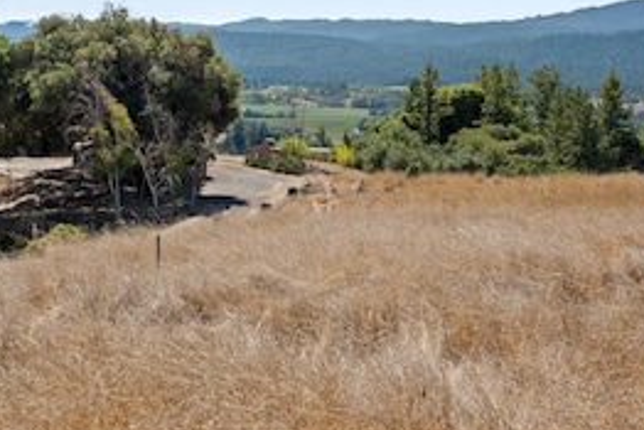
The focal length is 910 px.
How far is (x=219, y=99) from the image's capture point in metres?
23.5

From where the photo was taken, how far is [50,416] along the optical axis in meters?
3.88

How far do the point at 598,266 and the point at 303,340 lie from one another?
10.2 ft

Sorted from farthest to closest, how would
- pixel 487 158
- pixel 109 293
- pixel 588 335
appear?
1. pixel 487 158
2. pixel 109 293
3. pixel 588 335

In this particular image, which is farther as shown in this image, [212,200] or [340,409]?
[212,200]

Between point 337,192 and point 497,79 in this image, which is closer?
point 337,192

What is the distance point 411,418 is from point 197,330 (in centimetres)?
213

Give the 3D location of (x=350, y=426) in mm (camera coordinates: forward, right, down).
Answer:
(3747, 102, 825)

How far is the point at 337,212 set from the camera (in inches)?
584

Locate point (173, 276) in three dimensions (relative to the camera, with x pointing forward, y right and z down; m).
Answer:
(7.30, -1.20, 0.48)

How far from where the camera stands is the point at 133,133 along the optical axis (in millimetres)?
19589

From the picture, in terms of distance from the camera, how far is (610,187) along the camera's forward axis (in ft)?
54.1

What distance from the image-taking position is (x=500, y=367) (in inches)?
196

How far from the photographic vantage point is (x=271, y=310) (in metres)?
6.31

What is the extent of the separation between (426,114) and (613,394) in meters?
37.2

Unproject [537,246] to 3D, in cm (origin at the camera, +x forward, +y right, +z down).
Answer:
(831, 189, 26)

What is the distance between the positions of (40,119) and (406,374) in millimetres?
19503

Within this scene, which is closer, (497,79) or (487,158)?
(487,158)

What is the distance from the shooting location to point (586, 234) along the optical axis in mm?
9786

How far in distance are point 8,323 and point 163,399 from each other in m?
1.98

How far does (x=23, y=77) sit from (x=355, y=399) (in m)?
19.3

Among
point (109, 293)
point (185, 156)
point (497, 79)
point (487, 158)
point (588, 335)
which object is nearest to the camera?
point (588, 335)

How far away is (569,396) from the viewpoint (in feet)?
13.7
